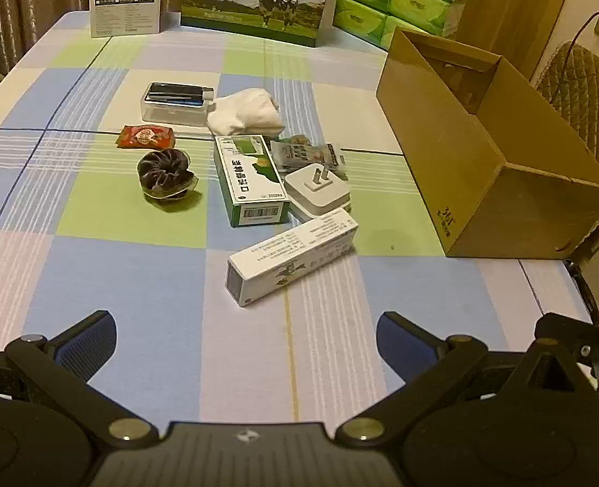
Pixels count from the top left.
closer to camera: the spot at pixel (x=489, y=235) or the spot at pixel (x=410, y=351)?
The spot at pixel (x=410, y=351).
For the spot at pixel (x=265, y=76) and the spot at pixel (x=482, y=388), which is farther from the camera?
The spot at pixel (x=265, y=76).
Distance of the spot at pixel (x=209, y=46) from the lens? No need to be exact.
~0.62 metres.
distance camera the spot at pixel (x=237, y=52)
No need to be exact.
~0.63 metres.
how far is it the spot at pixel (x=4, y=291) to the spot at pixel (x=209, y=46)
No need to be exact.
~0.53 metres.
How far do you reckon the spot at pixel (x=482, y=388) is from the spot at pixel (x=489, y=235)? No need to be exact.
~0.35 metres.
